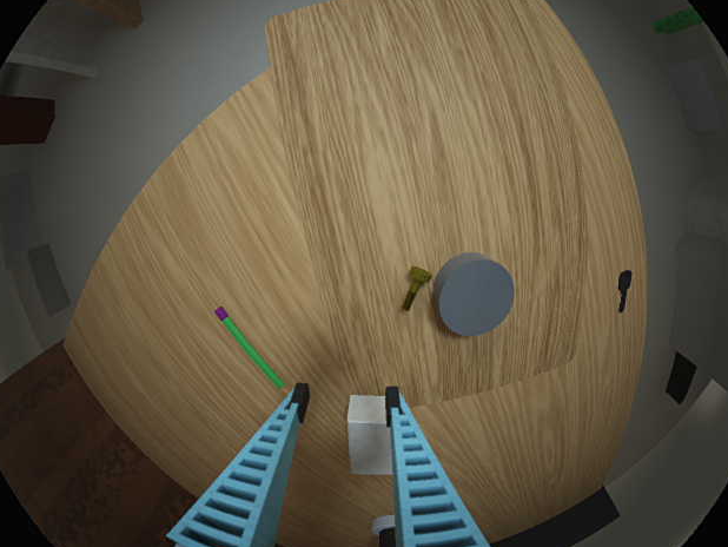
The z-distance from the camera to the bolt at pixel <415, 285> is 16 cm.
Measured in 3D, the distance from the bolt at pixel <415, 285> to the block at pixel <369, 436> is 13 cm.
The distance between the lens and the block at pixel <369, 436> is 18 cm.
